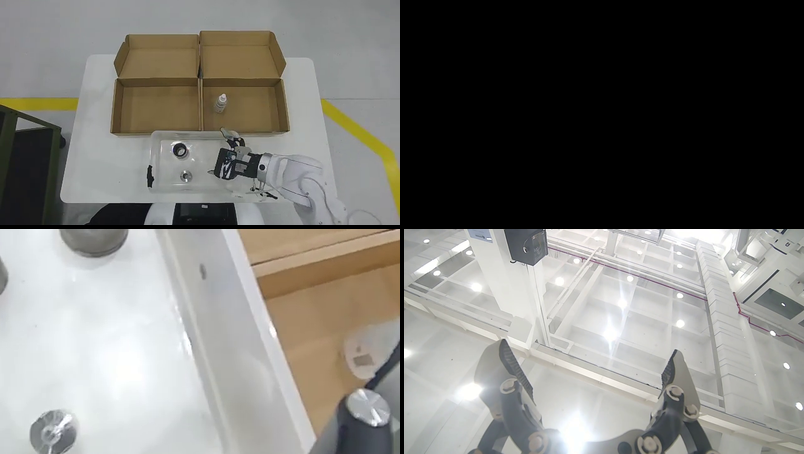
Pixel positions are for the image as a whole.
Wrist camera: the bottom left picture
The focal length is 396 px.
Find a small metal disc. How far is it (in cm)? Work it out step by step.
Location: (54, 432)
Edges: (44, 413), (64, 453)
Apparent size = √((64 − 44)² + (453 − 413)²) = 45 px
Physical size ≈ 2.4 cm
Distance = focal length × physical size ÷ apparent size = 396 × 2.4 ÷ 45 = 21.1 cm
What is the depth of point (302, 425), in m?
0.181
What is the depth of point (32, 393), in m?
0.258
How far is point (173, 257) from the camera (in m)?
0.294
